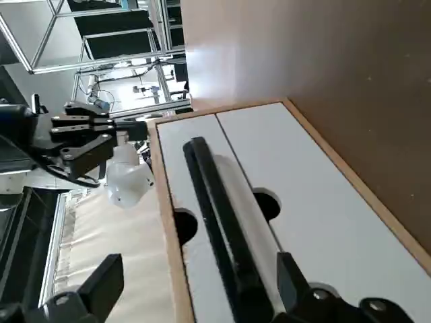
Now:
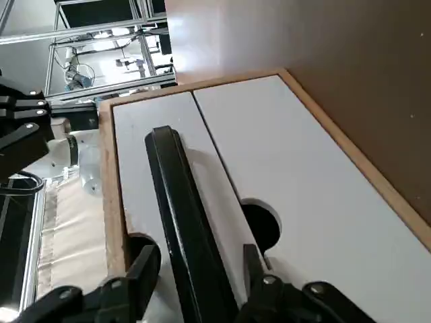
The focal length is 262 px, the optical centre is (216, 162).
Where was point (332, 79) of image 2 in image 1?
[320, 105]
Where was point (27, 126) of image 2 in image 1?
[103, 136]
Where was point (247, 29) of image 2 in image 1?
[257, 66]
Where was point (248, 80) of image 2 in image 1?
[258, 106]
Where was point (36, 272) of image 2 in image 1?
[53, 284]
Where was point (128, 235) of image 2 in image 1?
[174, 209]
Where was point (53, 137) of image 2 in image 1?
[117, 144]
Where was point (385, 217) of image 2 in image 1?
[355, 200]
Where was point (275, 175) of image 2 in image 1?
[277, 173]
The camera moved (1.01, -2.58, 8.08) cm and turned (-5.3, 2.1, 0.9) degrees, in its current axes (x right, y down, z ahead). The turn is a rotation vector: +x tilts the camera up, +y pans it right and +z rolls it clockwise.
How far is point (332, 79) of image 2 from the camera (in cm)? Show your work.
Same point in image 1: (320, 105)
Lens distortion: small
Without the rotation = (320, 105) rotated by (5.3, -2.1, -0.9) degrees = (310, 78)
Parallax in x = 310 - 332 = -22 px
Pixels from centre = 310 - 216 = 94 px
Depth = (focal length * move right - pixels from centre * move ahead) / parallax = (262 * 1.01 - 94 * 8.08) / (-22) = (264.62 - 759.52) / (-22) = -494.9 / (-22) = 22.5 cm
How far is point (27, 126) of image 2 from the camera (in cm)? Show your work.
Same point in image 1: (103, 136)
Lens distortion: small
Without the rotation = (103, 136) rotated by (5.3, -2.1, -0.9) degrees = (89, 112)
Parallax in x = 89 - 27 = 62 px
Pixels from centre = 89 - 216 = -127 px
Depth = (focal length * move right - pixels from centre * move ahead) / parallax = (262 * 1.01 - (-127) * 8.08) / 62 = (264.62 - (-1026.16)) / 62 = 1290.78 / 62 = 20.8 cm
